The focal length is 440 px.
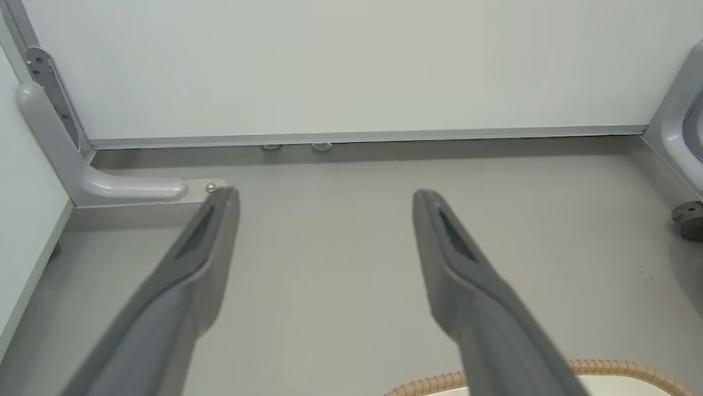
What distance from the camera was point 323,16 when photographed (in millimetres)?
565

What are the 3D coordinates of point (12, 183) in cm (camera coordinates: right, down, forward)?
(-37.1, -1.5, 44.1)

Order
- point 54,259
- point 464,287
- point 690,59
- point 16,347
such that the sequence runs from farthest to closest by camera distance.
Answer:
1. point 690,59
2. point 54,259
3. point 16,347
4. point 464,287

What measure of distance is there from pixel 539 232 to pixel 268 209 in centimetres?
41.7

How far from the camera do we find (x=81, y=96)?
0.598 metres

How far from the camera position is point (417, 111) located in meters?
0.692

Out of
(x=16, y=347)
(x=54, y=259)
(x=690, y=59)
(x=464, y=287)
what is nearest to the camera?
(x=464, y=287)

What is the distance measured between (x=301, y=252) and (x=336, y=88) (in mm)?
249

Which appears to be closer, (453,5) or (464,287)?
(464,287)

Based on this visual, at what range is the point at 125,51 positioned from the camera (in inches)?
22.02

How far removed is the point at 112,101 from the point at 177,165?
16.6cm

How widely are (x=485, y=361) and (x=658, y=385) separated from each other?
40.2 cm

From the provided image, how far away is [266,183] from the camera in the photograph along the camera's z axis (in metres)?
0.729

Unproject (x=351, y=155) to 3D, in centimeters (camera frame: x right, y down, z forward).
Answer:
(0.1, -7.8, 79.2)

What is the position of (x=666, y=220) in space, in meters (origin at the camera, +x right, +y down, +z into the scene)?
(0.498, 0.034, 0.722)

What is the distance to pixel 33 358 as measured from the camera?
1.633 ft

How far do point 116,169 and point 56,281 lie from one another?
230 millimetres

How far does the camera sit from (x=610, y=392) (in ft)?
1.310

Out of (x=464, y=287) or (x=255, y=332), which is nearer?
(x=464, y=287)

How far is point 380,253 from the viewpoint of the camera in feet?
2.105

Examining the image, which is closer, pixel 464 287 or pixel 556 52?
pixel 464 287

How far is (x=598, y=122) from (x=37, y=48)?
86.5cm

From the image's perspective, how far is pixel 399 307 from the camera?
1.915 feet
